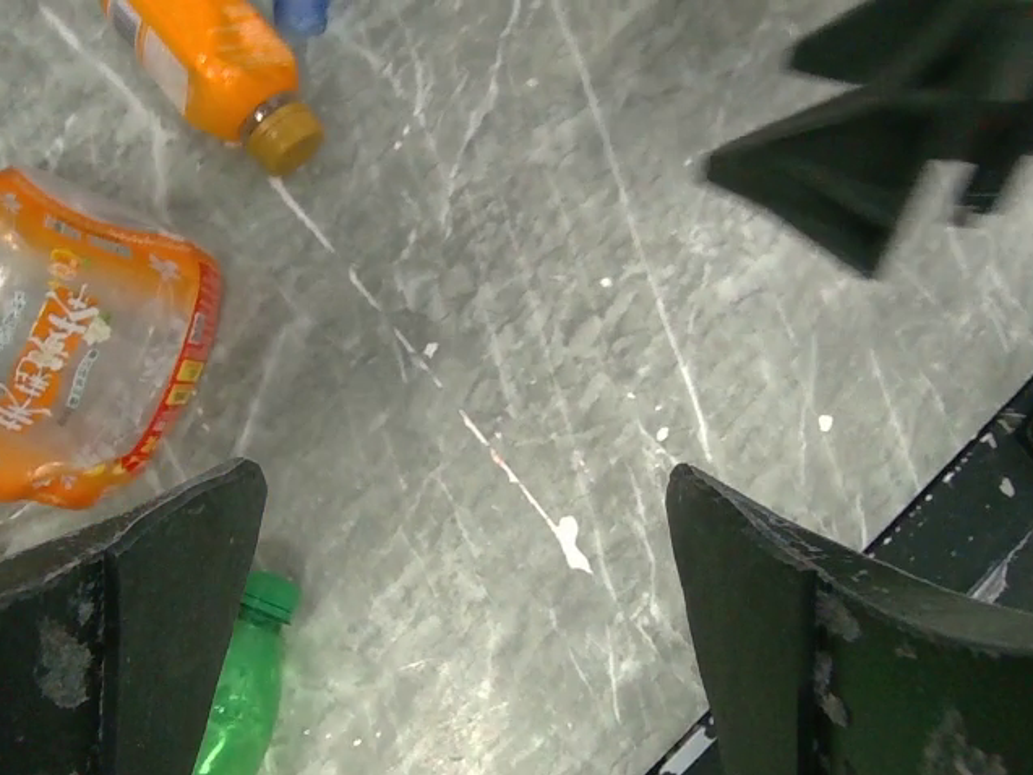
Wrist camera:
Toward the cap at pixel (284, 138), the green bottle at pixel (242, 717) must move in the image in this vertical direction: up.
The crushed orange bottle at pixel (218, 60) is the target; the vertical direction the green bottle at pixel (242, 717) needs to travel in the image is up.
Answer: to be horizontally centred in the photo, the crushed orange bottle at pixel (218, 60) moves right.
